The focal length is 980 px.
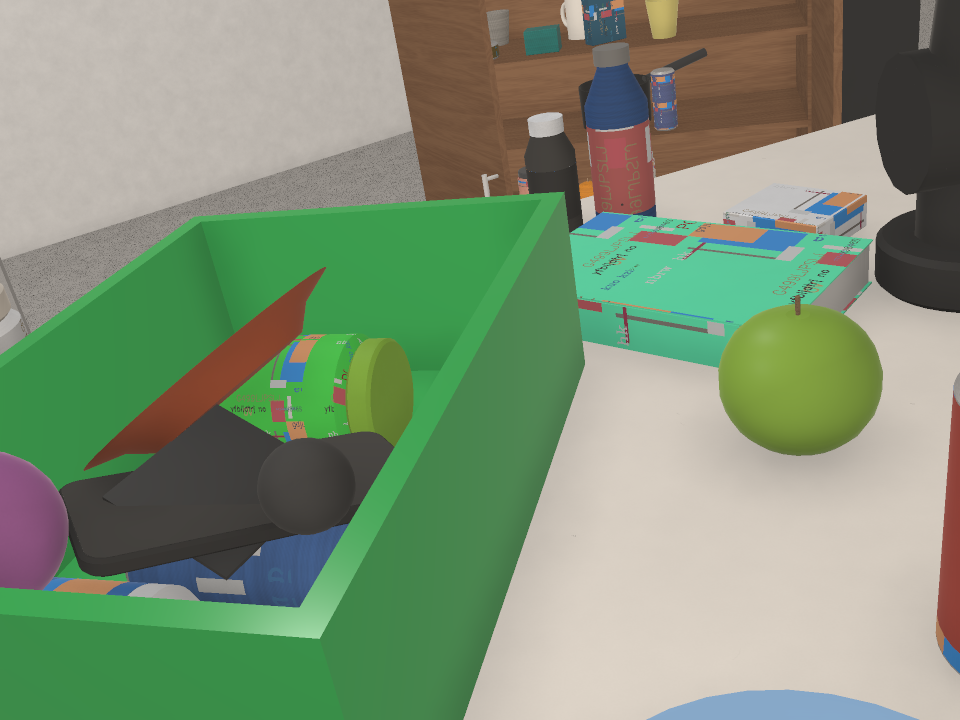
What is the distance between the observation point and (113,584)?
42.4 centimetres

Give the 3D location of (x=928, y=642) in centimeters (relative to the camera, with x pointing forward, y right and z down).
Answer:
(39.8, 18.2, 11.5)

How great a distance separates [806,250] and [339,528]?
40.5 cm

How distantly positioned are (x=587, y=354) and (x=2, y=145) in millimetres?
3433

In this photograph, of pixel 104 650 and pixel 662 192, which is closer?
pixel 104 650

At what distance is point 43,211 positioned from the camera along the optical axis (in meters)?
3.644

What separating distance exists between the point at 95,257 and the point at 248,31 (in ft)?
3.620

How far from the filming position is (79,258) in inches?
137.17

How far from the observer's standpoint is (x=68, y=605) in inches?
12.26

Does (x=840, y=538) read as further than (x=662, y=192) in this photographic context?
No

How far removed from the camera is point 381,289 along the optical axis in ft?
2.138

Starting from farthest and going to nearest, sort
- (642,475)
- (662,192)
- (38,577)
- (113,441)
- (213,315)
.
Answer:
(662,192) → (213,315) → (642,475) → (113,441) → (38,577)

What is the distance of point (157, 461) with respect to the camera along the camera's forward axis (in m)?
0.437

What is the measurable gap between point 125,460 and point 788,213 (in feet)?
1.686

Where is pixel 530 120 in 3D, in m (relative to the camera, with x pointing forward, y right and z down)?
(0.838, 0.043, -0.204)

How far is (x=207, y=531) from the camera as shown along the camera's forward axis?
0.401m

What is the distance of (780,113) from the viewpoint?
223.6 cm
